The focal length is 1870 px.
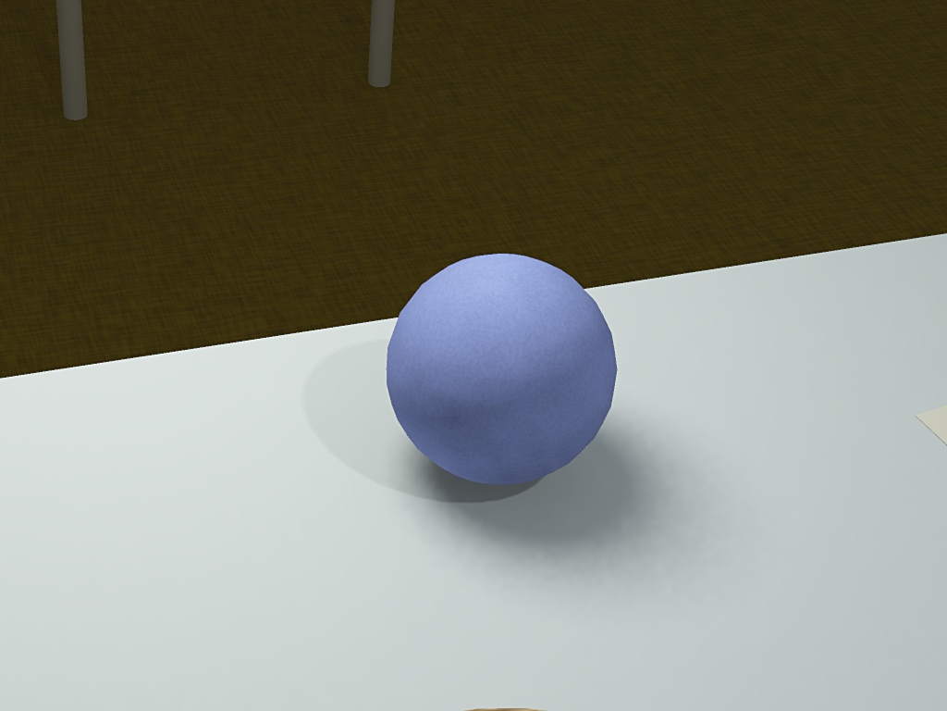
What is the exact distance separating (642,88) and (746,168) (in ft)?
0.694

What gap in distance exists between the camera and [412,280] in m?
2.024

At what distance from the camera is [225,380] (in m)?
0.494

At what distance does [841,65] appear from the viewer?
8.151 ft

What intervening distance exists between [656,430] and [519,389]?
0.070 m

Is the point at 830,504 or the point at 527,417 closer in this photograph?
the point at 527,417

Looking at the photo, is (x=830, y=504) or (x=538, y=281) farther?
(x=830, y=504)

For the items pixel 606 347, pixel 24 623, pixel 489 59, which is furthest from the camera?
pixel 489 59

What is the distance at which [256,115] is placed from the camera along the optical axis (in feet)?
7.445

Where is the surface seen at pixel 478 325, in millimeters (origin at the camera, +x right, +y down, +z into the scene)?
(1, -7, 435)

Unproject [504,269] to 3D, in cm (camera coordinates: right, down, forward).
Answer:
(0.7, -2.0, 44.5)

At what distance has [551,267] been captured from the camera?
454 millimetres

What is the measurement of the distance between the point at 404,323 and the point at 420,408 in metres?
0.022

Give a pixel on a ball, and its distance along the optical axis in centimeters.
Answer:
[501,368], 43.3 centimeters

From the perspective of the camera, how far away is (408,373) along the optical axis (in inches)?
17.47

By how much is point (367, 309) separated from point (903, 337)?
1.463 m

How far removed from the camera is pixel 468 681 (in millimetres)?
417

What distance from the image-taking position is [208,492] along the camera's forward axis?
18.09 inches
